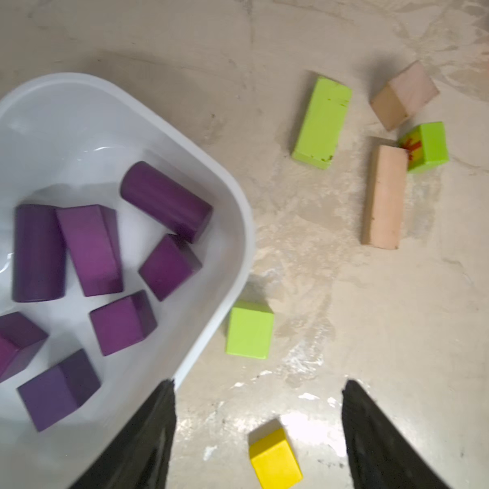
Prompt: Which side edge of the image is the storage bin located at x=50, y=84 not close to, right or left?
[a] left
[b] right
Response: b

Prompt: To get the storage bin located at x=50, y=84 out of the picture by the longest sideways route, do I slide it right or left?
[a] left
[b] right
Response: b

